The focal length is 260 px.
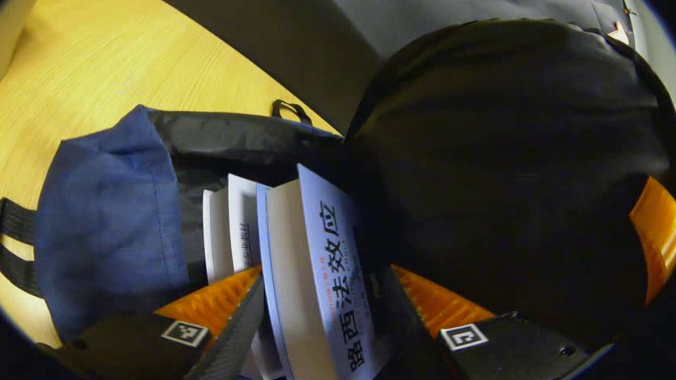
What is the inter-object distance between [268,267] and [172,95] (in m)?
0.216

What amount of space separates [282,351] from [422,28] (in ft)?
1.645

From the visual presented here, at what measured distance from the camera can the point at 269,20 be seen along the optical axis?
28.6 centimetres

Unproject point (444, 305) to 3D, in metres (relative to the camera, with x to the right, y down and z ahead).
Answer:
(0.045, 0.057, 0.090)

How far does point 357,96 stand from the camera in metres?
0.460

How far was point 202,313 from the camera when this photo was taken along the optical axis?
7.6 centimetres

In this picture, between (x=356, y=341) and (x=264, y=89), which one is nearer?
(x=356, y=341)

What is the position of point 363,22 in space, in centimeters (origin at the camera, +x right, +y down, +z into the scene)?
(4.3, -30.2, 31.6)

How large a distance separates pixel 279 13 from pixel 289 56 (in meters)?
0.091

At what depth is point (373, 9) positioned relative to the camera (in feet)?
0.966

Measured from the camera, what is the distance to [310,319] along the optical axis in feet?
0.312

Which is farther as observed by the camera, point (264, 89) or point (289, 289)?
point (264, 89)

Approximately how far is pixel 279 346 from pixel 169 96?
9.95 inches

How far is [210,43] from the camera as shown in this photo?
10.70 inches

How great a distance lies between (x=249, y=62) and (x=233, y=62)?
4.4cm

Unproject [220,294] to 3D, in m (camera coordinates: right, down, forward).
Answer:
(-0.051, 0.054, 0.093)

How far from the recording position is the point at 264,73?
37.4 centimetres

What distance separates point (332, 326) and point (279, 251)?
0.154ft

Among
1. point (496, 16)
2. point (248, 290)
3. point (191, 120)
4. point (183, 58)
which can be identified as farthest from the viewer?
point (496, 16)

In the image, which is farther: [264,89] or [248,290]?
[264,89]

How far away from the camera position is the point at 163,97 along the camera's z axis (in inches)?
7.23

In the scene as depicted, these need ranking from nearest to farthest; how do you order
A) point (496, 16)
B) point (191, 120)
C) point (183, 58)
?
point (191, 120)
point (183, 58)
point (496, 16)

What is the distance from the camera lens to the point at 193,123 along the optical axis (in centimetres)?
15.3
